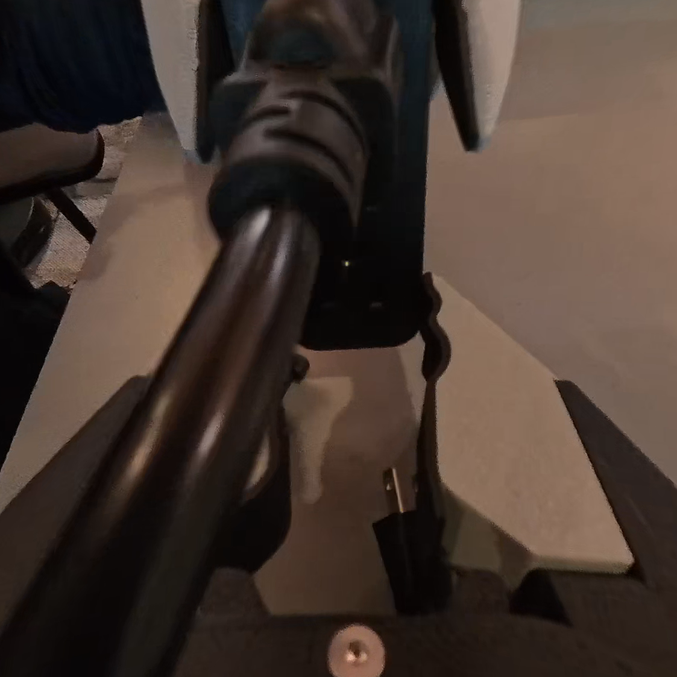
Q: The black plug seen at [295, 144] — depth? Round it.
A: around 6 centimeters
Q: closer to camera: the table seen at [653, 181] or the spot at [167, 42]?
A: the spot at [167, 42]
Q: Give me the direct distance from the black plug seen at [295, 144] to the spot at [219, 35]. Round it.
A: around 5 centimeters
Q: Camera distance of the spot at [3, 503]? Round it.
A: around 20 centimeters
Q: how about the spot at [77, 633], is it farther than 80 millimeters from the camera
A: no
